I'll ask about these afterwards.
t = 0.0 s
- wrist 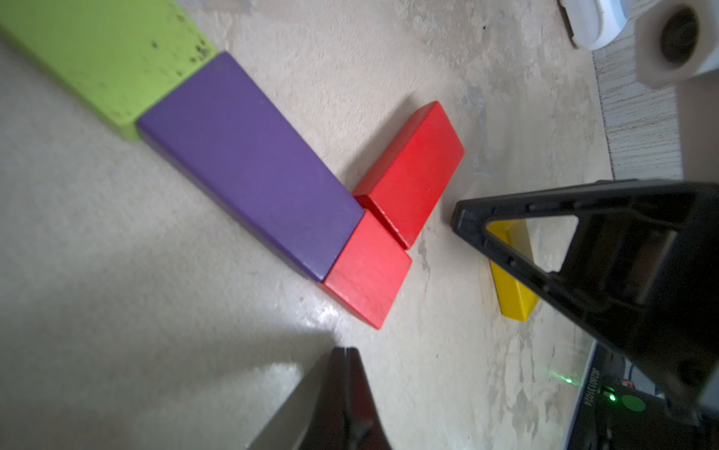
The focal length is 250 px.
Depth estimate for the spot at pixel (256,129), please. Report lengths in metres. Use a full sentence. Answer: In this image, the depth of the spot at pixel (256,129) is roughly 0.069 metres.
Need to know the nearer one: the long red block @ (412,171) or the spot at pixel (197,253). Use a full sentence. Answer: Of the long red block @ (412,171) and the spot at pixel (197,253), nearest the camera position is the spot at pixel (197,253).
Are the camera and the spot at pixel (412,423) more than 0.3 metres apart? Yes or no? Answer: no
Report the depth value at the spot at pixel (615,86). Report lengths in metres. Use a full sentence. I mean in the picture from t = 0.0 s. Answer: The spot at pixel (615,86) has a depth from the camera of 0.375 metres.
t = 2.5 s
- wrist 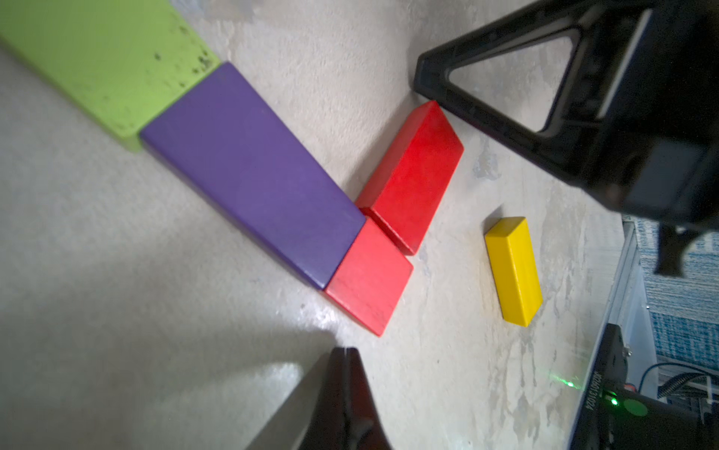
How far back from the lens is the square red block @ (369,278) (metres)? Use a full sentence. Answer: Seen from the camera, the square red block @ (369,278) lies at a depth of 0.090 metres.
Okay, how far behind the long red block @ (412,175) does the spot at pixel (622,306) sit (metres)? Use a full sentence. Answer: Depth-wise, the spot at pixel (622,306) exceeds the long red block @ (412,175) by 0.245 metres.
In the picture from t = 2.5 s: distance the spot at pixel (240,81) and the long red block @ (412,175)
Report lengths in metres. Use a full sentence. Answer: In the real scene, the spot at pixel (240,81) and the long red block @ (412,175) are separated by 0.070 metres, point to point.
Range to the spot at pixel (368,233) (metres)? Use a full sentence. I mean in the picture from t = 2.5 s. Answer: By my estimate, the spot at pixel (368,233) is 0.091 metres from the camera.
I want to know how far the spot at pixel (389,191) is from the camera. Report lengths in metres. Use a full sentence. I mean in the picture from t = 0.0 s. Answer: The distance from the camera to the spot at pixel (389,191) comes out to 0.097 metres.
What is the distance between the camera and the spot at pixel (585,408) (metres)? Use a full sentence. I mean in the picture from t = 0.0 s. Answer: The picture puts the spot at pixel (585,408) at a depth of 0.250 metres.
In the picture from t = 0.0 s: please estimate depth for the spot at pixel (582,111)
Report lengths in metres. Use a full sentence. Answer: The distance from the camera to the spot at pixel (582,111) comes out to 0.292 metres.
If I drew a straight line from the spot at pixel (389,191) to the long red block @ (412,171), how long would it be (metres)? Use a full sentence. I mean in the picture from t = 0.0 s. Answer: A straight line from the spot at pixel (389,191) to the long red block @ (412,171) would be 0.016 metres long.
